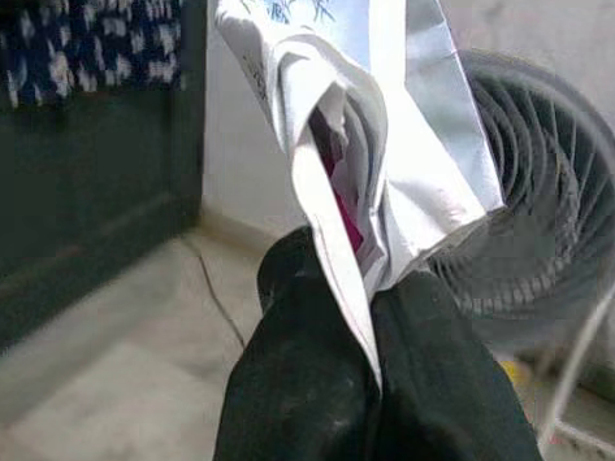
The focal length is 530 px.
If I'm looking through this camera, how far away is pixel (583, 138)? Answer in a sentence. I'd say 40.2 cm.
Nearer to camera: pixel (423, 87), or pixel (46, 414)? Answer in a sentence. Pixel (423, 87) is closer to the camera.
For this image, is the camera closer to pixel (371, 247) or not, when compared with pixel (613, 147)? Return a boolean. True
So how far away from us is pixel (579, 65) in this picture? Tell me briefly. Estimated at 95.3 cm.
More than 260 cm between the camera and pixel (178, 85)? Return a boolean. False
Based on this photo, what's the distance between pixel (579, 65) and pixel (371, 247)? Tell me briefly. approx 104.9 cm
